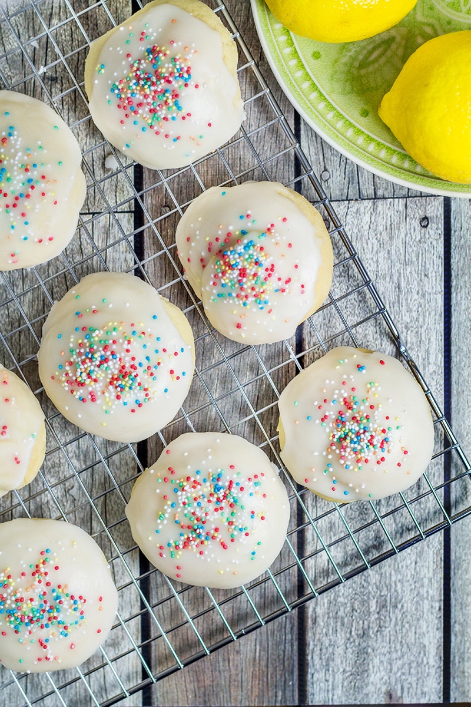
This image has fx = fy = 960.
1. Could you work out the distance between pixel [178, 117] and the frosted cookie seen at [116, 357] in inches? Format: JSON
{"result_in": 3.6}
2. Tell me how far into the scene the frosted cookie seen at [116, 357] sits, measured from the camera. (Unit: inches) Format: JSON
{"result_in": 13.8}
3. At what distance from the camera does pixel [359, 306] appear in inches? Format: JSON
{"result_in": 15.1}
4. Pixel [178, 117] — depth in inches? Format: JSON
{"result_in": 13.8}
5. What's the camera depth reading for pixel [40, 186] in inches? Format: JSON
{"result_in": 13.9}
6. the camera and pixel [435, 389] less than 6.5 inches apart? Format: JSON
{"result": false}
